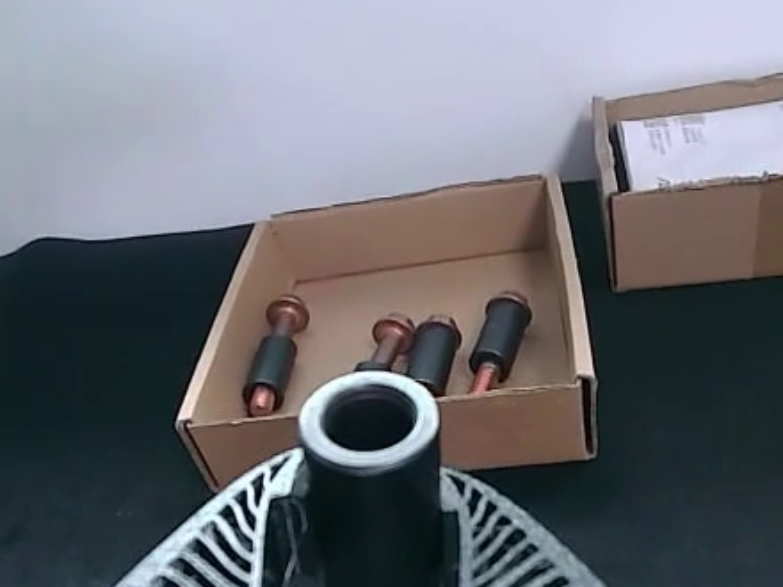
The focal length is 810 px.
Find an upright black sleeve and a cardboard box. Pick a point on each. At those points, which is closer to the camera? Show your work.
Upright black sleeve: at (372, 532), depth ≈ 11.7 cm
Cardboard box: at (520, 431), depth ≈ 29.3 cm
Comparison: 11.7 < 29.3
Answer: upright black sleeve
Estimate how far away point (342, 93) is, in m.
0.449
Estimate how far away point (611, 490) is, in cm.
29.3
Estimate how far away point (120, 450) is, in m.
0.363
